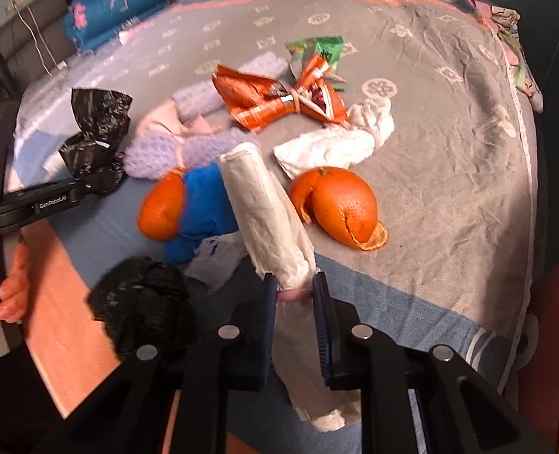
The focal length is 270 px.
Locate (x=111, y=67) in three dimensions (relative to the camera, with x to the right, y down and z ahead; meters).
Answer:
(-0.507, -0.457, 0.572)

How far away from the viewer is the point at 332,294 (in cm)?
16.3

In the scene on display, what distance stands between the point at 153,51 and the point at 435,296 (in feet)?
2.44

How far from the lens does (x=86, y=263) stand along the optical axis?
21.0 cm

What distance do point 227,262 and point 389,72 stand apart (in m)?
0.31

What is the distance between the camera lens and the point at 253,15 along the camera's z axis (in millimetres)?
485

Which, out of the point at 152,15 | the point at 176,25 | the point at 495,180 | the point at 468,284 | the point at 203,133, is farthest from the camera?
the point at 152,15

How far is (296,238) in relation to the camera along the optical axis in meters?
0.13

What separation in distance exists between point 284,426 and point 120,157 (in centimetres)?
28.4

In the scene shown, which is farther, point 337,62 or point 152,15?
point 152,15

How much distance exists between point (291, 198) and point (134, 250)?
0.477 feet

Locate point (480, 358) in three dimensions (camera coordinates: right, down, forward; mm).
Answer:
(127, 88, 120)

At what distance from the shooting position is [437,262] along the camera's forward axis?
15.8 cm

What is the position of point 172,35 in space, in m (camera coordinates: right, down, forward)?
(-0.298, -0.507, 0.543)

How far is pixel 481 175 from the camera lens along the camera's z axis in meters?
0.18

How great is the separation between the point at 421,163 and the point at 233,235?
164mm

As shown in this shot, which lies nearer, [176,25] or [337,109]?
[337,109]

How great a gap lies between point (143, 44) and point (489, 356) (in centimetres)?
94.5

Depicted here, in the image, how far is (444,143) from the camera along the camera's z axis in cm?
21.0

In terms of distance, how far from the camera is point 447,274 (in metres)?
0.15

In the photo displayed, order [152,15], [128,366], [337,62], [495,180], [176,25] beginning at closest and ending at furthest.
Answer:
[128,366]
[495,180]
[337,62]
[176,25]
[152,15]

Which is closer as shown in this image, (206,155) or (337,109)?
(206,155)

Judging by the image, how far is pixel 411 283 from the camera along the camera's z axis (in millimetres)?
154
